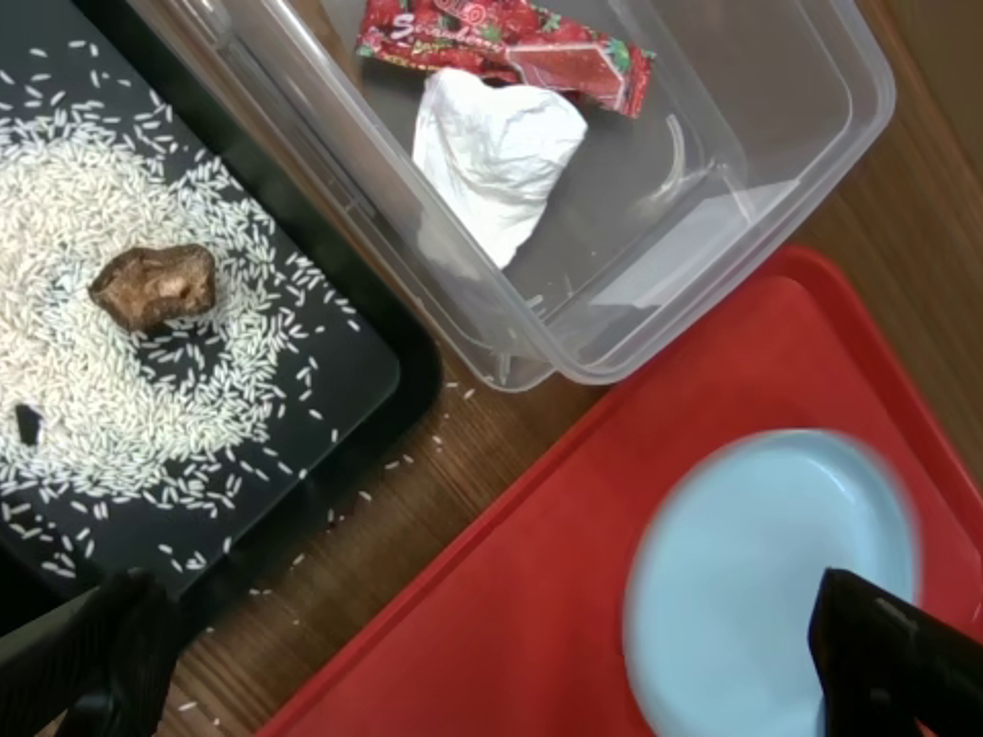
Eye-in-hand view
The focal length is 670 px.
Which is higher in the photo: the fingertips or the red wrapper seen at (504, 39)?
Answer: The red wrapper seen at (504, 39) is higher in the photo.
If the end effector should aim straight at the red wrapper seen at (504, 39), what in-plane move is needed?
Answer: Just 5 mm to the right and 75 mm up.
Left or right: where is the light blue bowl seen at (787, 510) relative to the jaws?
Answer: That's right.
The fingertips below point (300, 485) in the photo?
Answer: Yes.
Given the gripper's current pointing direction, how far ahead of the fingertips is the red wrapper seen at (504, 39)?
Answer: I'd say 265 mm.
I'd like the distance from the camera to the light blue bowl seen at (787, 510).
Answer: Depth: 368 mm.
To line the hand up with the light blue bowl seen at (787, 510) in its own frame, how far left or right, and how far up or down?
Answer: Aligning the claw with the light blue bowl seen at (787, 510) in the tool frame takes 163 mm to the right and 160 mm down.
